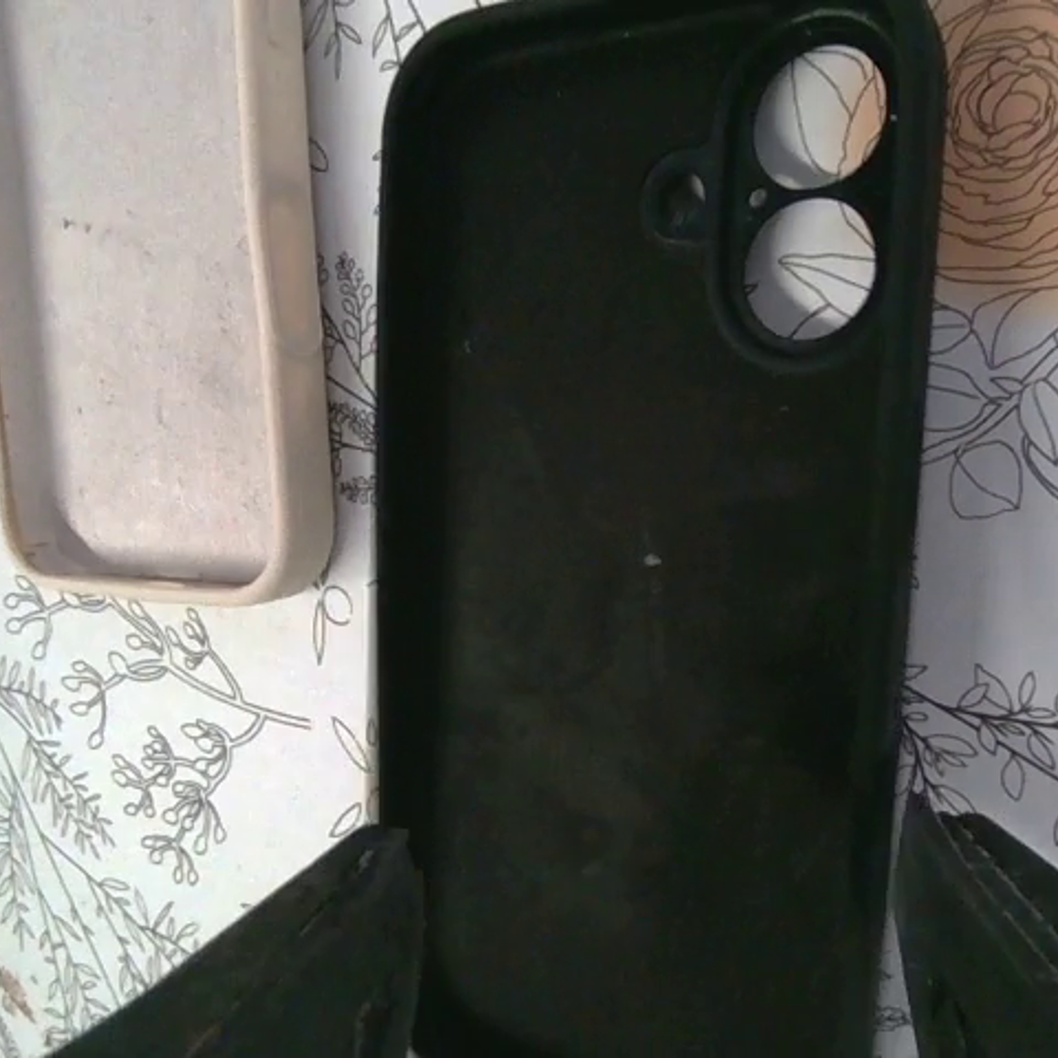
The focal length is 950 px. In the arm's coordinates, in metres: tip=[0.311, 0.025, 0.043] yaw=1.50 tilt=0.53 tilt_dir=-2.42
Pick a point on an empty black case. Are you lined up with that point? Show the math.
Empty black case: pixel (642, 552)
Going straight down, the gripper lands at: (772, 777)
Offset right in the image ≈ -0.018 m
Offset up in the image ≈ 0.029 m
Image right, in the arm's axes = (cos(yaw), sin(yaw)) = (cos(1.50), sin(1.50)) = (0.071, 0.997)
Image up, in the arm's axes = (-sin(yaw), cos(yaw)) = (-0.997, 0.071)
Move = offset right × image right + offset up × image up = -0.018 × (0.071, 0.997) + 0.029 × (-0.997, 0.071) = (-0.030, -0.016) m
New position = tip + move = (0.311, 0.025) + (-0.030, -0.016) = (0.281, 0.009) m
Length of the move = √((-0.030)² + (-0.016)²) = 0.034 m
Lined up (within 0.02 m)? 0.034 ≥ 0.02, so no
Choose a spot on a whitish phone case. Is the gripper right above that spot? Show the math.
Whitish phone case: pixel (137, 287)
Going straight down, the gripper lands at: (772, 777)
Offset right in the image ≈ -0.120 m
Offset up in the image ≈ 0.074 m
Image right, in the arm's axes = (cos(yaw), sin(yaw)) = (cos(1.50), sin(1.50)) = (0.071, 0.997)
Image up, in the arm's axes = (-sin(yaw), cos(yaw)) = (-0.997, 0.071)
Move = offset right × image right + offset up × image up = -0.120 × (0.071, 0.997) + 0.074 × (-0.997, 0.071) = (-0.082, -0.114) m
New position = tip + move = (0.311, 0.025) + (-0.082, -0.114) = (0.229, -0.089) m
Length of the move = √((-0.082)² + (-0.114)²) = 0.140 m
Lined up (within 0.02 m)? 0.140 ≥ 0.02, so no
